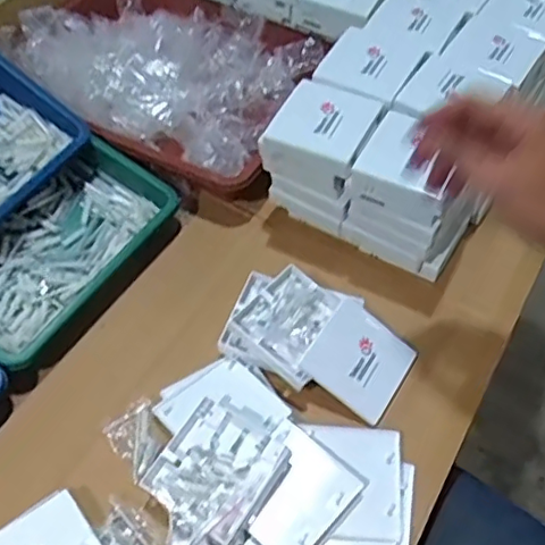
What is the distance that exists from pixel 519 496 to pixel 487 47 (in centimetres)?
90.3

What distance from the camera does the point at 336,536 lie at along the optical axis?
0.48 m

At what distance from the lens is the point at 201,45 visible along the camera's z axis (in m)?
0.80

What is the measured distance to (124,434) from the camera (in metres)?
0.54

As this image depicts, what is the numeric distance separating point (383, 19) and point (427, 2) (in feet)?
0.20

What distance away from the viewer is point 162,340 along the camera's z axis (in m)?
0.69

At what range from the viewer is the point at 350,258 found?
2.164 ft

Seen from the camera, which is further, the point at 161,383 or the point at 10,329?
the point at 161,383

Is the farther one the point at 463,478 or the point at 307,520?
the point at 463,478

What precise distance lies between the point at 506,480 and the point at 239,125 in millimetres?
894

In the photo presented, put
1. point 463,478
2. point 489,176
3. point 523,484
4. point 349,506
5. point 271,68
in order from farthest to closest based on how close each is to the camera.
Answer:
point 523,484 → point 271,68 → point 463,478 → point 349,506 → point 489,176

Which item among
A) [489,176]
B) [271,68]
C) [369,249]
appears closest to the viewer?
[489,176]

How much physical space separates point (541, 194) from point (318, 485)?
0.884 feet

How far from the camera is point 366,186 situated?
1.862 feet

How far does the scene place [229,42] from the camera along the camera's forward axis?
2.595 ft

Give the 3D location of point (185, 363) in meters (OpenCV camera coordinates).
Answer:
(-0.094, 0.099, 0.692)

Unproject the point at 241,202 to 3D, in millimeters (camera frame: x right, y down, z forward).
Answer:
(-34, -76, 702)

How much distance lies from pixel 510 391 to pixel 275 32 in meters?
0.93

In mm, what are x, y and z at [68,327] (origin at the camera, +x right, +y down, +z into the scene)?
(-190, 52, 602)

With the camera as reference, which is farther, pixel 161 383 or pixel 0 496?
pixel 161 383

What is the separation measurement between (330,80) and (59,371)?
400mm

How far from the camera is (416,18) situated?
66.8cm

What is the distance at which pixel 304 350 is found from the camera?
1.813 feet
